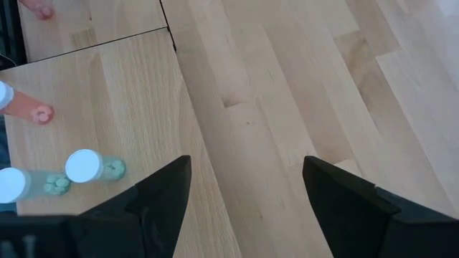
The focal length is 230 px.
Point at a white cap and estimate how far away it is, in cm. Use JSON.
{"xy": [83, 164], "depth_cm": 18.4}
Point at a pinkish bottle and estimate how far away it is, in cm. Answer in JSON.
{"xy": [19, 106], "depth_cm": 21.3}
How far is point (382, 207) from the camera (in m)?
0.062
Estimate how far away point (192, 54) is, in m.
0.328
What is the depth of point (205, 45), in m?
0.332
